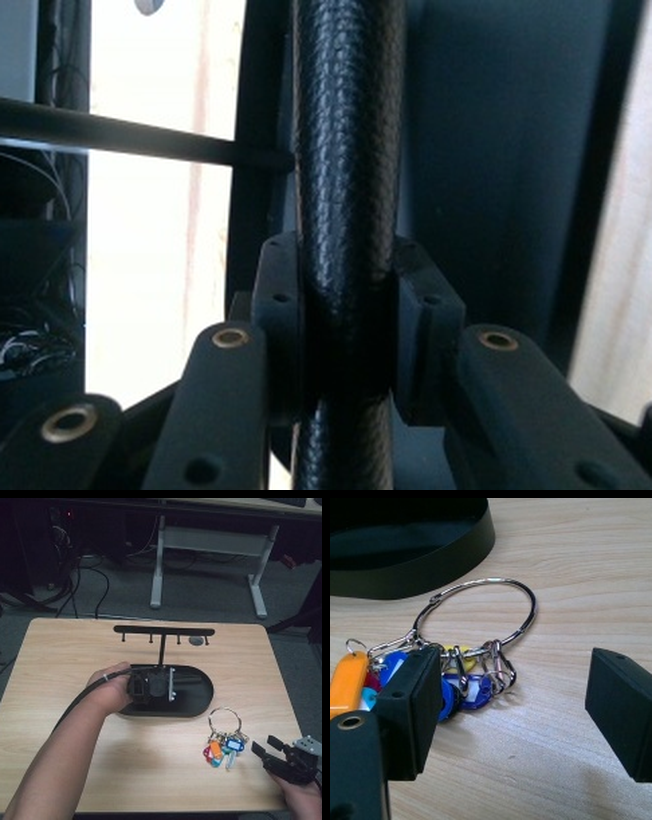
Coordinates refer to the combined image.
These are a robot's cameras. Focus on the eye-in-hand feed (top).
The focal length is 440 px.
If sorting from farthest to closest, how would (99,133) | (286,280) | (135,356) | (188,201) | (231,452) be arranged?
(135,356)
(188,201)
(99,133)
(286,280)
(231,452)

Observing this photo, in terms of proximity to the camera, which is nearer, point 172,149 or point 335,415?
point 335,415

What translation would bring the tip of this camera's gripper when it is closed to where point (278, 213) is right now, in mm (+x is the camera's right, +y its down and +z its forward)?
(-28, -25, 126)

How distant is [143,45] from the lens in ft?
1.004

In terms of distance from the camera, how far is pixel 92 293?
0.372 m

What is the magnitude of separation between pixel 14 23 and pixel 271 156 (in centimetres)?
131.9

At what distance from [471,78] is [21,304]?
5.585 ft

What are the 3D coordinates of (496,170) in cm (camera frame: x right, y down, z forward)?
(6.7, -3.0, 18.0)

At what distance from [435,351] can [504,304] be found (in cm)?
11.5

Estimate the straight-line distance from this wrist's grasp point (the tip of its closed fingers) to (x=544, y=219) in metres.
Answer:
0.100

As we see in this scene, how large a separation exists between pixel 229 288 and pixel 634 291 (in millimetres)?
171

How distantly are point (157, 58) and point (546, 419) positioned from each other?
0.319m

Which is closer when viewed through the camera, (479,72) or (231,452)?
(231,452)

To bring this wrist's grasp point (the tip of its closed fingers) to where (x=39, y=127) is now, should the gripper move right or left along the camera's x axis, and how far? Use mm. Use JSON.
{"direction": "left", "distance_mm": 98}

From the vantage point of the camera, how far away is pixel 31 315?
4.916 feet

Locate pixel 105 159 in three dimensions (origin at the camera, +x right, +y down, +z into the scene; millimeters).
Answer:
(-179, -69, 346)

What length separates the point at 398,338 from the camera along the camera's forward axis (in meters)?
0.087

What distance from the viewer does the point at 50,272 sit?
4.753 feet

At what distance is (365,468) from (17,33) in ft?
4.798

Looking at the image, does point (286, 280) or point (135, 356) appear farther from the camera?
point (135, 356)

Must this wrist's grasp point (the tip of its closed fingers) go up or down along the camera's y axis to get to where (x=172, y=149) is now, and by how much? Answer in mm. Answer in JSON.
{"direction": "up", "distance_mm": 46}

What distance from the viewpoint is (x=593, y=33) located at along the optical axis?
0.519 ft

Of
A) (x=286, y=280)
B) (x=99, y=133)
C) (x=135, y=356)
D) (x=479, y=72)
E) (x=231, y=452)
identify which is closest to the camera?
(x=231, y=452)

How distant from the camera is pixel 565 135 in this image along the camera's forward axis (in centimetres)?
16.5

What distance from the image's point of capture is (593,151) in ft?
0.529

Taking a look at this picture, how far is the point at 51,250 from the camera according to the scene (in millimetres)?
1406

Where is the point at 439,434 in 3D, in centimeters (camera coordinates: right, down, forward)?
(5.1, 8.5, 20.3)
